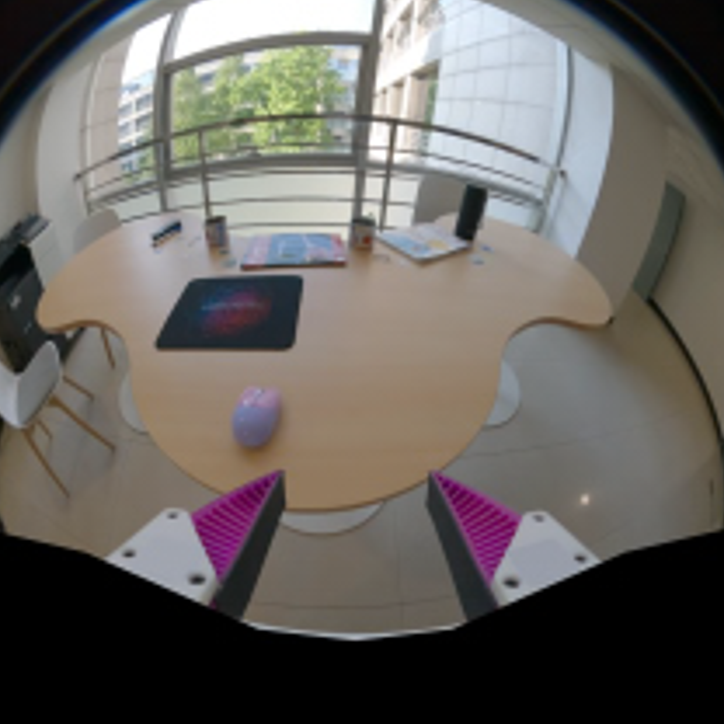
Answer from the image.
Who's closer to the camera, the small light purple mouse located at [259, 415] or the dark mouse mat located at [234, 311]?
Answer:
the small light purple mouse
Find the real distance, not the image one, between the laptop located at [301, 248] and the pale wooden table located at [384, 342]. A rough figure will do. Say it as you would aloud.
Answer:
forty-two centimetres
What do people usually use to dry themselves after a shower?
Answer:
A towel
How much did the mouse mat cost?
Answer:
Can't tell from the photo
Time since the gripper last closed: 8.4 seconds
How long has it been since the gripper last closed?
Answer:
The gripper last closed 8.4 seconds ago.
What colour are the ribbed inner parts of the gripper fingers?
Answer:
Bright magenta
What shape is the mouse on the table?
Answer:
Rounded oval
